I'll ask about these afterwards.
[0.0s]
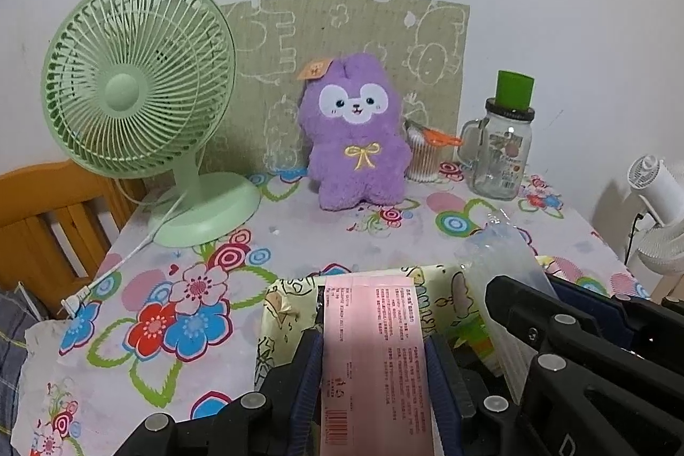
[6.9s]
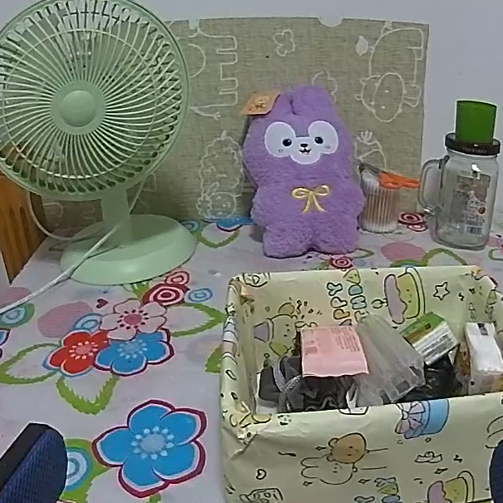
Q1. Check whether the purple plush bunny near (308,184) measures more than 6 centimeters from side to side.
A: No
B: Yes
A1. B: Yes

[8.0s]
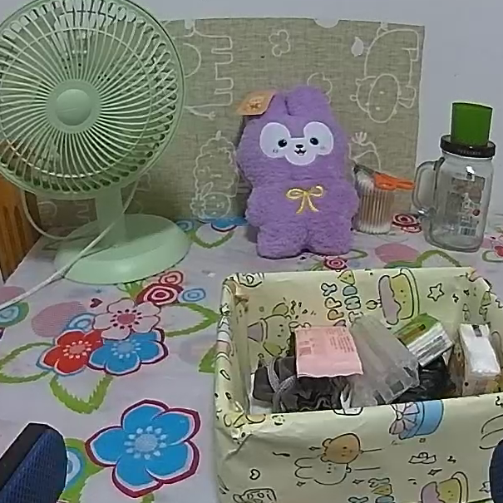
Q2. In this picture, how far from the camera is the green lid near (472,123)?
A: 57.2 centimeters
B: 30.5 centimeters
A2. A: 57.2 centimeters

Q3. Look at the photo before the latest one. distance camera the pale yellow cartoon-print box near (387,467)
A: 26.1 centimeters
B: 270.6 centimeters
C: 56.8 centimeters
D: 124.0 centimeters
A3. A: 26.1 centimeters

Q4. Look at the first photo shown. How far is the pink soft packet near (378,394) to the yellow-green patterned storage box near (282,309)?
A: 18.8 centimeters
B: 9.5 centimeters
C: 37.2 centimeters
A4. B: 9.5 centimeters

